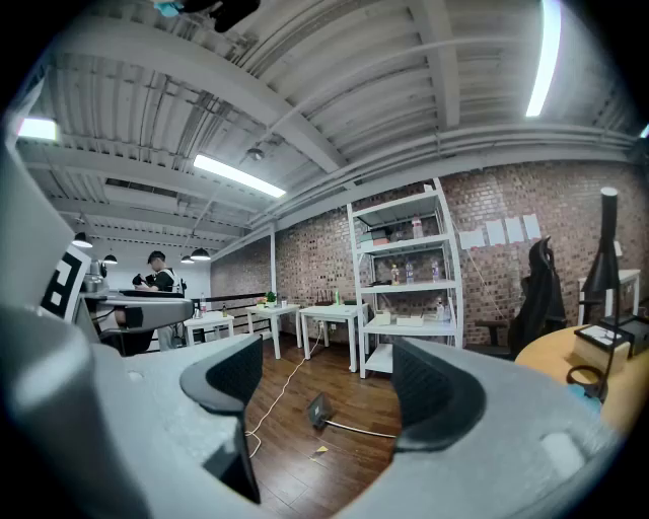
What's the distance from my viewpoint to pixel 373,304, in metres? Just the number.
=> 2.005
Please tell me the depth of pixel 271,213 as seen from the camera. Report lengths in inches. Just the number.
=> 111.1
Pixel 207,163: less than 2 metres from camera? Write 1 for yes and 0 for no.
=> 1
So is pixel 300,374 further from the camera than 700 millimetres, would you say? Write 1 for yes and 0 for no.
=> 1
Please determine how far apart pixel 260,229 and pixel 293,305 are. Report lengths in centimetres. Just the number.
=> 199.2
